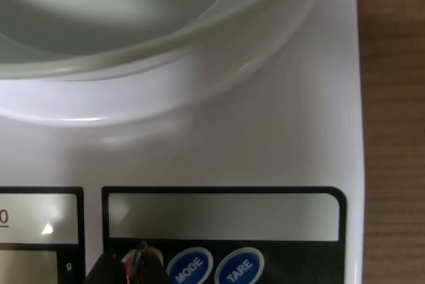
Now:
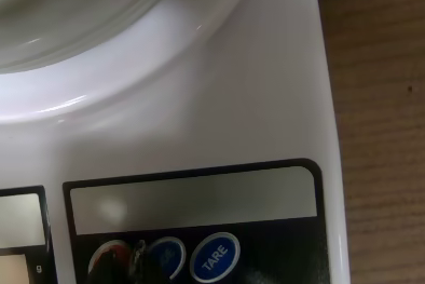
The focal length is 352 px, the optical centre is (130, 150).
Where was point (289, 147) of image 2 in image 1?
[319, 175]
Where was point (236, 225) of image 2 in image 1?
[263, 242]
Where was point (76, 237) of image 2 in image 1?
[108, 239]
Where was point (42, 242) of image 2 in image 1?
[75, 241]
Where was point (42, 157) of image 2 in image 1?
[84, 160]
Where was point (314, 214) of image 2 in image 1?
[336, 239]
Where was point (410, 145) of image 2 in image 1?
[421, 182]
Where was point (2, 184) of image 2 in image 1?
[42, 182]
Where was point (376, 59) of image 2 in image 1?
[399, 100]
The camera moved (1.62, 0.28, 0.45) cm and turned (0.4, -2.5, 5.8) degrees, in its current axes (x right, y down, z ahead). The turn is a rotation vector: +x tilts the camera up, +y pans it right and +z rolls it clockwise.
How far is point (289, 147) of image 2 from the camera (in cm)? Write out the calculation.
Match in image 1: (319, 175)
Lens distortion: small
Without the rotation = (319, 175) rotated by (-0.4, 2.5, -5.8) degrees = (341, 158)
Parallax in x = 341 − 289 = 52 px
Pixels from centre = 341 − 130 = 211 px
Depth = (focal length × move right − pixels from centre × move ahead) ÷ parallax = (352 × 1.62 − 211 × 0.45) ÷ 52 = (570.24 − 94.95) ÷ 52 = 475.29 ÷ 52 = 9.1 cm
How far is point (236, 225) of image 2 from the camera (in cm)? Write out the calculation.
Match in image 1: (263, 242)
Lens distortion: small
Without the rotation = (263, 242) rotated by (-0.4, 2.5, -5.8) degrees = (290, 231)
Parallax in x = 290 − 236 = 54 px
Pixels from centre = 290 − 130 = 160 px
Depth = (focal length × move right − pixels from centre × move ahead) ÷ parallax = (352 × 1.62 − 160 × 0.45) ÷ 54 = (570.24 − 72) ÷ 54 = 498.24 ÷ 54 = 9.2 cm
